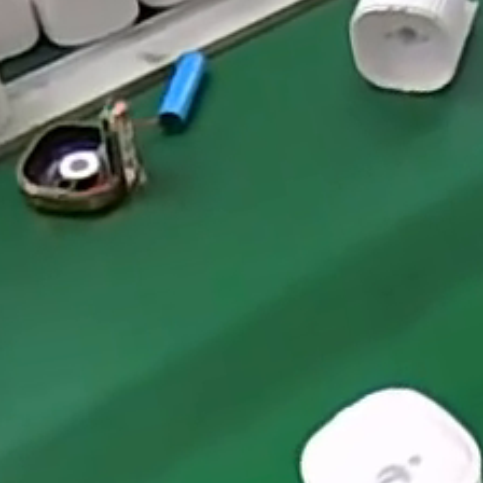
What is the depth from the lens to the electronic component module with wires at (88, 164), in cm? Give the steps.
Edges: (20, 190), (137, 144)
True size parallel to the image plane ~ 6.2 cm
Size in the image = sqrt((137 - 20)**2 + (190 - 144)**2) = 126 px
Focal length ~ 1310 px
Distance = focal length * true size / size in the image = 1310 * 6.2 / 126 = 64.5 cm
